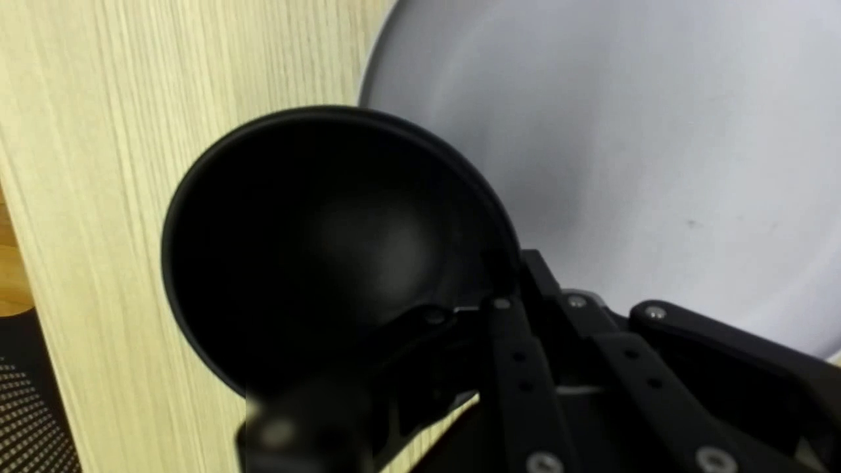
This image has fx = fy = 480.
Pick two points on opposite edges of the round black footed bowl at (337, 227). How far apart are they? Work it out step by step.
Physical size ≈ 11.2 cm
Edges: (168, 300), (470, 166)
Apparent size = √((470 - 168)² + (300 - 166)²) = 330 px
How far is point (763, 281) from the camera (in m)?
0.235
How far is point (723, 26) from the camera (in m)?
0.207
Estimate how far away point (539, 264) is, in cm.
15.1
